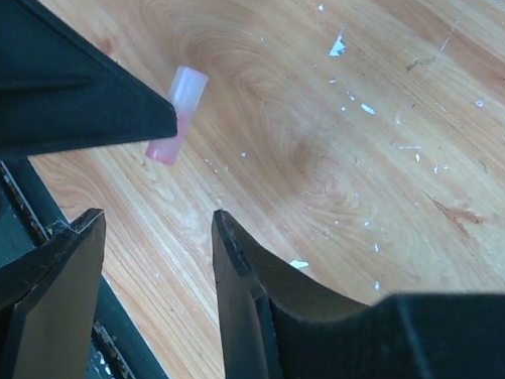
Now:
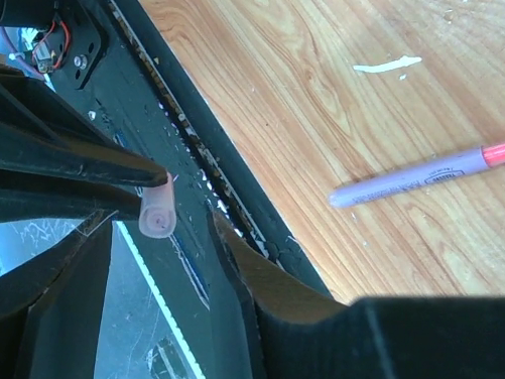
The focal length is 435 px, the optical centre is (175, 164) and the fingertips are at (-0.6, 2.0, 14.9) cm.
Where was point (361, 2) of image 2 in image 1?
[256, 211]
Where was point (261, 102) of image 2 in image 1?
[166, 287]
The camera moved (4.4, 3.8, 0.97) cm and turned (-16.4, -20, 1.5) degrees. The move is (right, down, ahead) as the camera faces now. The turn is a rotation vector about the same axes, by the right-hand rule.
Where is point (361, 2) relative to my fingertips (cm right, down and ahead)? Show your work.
Match in image 1: (256, 211)
Lens distortion: small
Corrected for the turn = (256, 211) rotated by (16.4, 20, -1.5) degrees = (435, 77)
Shift in y = 77 - 2 = 75 px
Pixels from centre = 77 - 164 = -87 px
Depth = (focal length * move down - pixels from centre * move ahead) / shift = (435 * 3.8 - (-87) * 0.97) / 75 = (1653 - (-84.39)) / 75 = 1737.39 / 75 = 23.2 cm
Right of the camera = (x - centre x) * depth / focal length = (361 - 175) * 23.2 / 435 = 9.9 cm
Down from the camera = (y - centre y) * depth / focal length = (2 - 164) * 23.2 / 435 = -8.6 cm
From the fingertips = (right, down, depth) - fingertips = (9.9, -8.6, 23.2) - (-0.6, 2.0, 14.9) = (10.5, -10.6, 8.3) cm
Between the fingers? no
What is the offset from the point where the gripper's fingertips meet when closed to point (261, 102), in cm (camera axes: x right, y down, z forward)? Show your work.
Match in image 1: (166, 287)
Lens distortion: small
Corrected for the turn = (166, 287) rotated by (16.4, 20, -1.5) degrees = (323, 159)
Shift in x = 323 - 261 = 62 px
Pixels from centre = 323 - 175 = 148 px
Depth = (focal length * move right - pixels from centre * move ahead) / shift = (435 * 4.4 - 148 * 0.97) / 62 = (1914 - 143.56) / 62 = 1770.44 / 62 = 28.6 cm
Right of the camera = (x - centre x) * depth / focal length = (261 - 175) * 28.6 / 435 = 5.7 cm
Down from the camera = (y - centre y) * depth / focal length = (102 - 164) * 28.6 / 435 = -4.1 cm
From the fingertips = (right, down, depth) - fingertips = (5.7, -4.1, 28.6) - (-0.6, 2.0, 14.9) = (6.3, -6.1, 13.7) cm
Between the fingers? no
